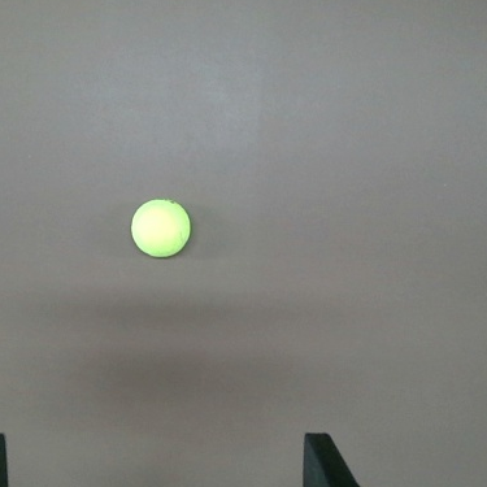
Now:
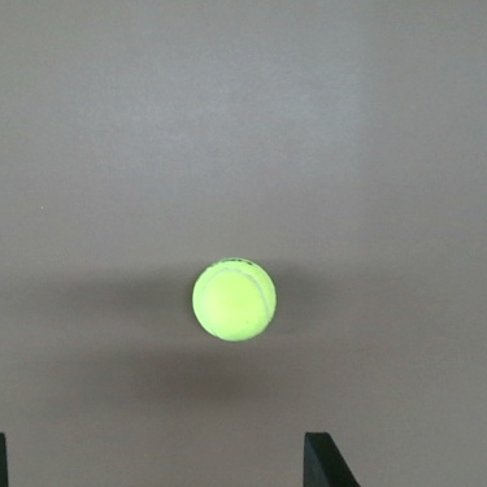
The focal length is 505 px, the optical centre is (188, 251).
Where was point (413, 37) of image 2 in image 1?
[261, 39]
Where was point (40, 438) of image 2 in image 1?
[13, 291]
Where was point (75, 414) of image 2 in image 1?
[37, 276]
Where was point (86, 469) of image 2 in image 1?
[42, 314]
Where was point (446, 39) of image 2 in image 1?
[281, 42]
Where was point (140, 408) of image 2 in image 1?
[80, 274]
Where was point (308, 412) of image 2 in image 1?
[191, 283]
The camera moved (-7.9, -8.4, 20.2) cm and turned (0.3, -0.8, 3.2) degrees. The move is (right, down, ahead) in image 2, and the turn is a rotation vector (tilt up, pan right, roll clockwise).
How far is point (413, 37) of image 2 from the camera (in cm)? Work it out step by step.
In image 1: (261, 39)
Lens distortion: small
Without the rotation = (261, 39) rotated by (-0.3, 0.8, -3.2) degrees = (256, 38)
Shift in x = 256 − 413 = -157 px
Pixels from centre = 256 − 188 = 68 px
Depth = (focal length × move right − pixels from centre × move ahead) ÷ shift = (505 × (-7.9) − 68 × 20.2) ÷ (-157) = (-3989.5 − 1373.6) ÷ (-157) = -5363.1 ÷ (-157) = 34.2 cm
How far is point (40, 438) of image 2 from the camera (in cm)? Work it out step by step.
In image 1: (13, 291)
Lens distortion: small
Without the rotation = (13, 291) rotated by (-0.3, 0.8, -3.2) degrees = (23, 303)
Shift in y = 303 − 438 = -135 px
Pixels from centre = 303 − 251 = 52 px
Depth = (focal length × move down − pixels from centre × move ahead) ÷ shift = (505 × (-8.4) − 52 × 20.2) ÷ (-135) = (-4242 − 1050.4) ÷ (-135) = -5292.4 ÷ (-135) = 39.2 cm
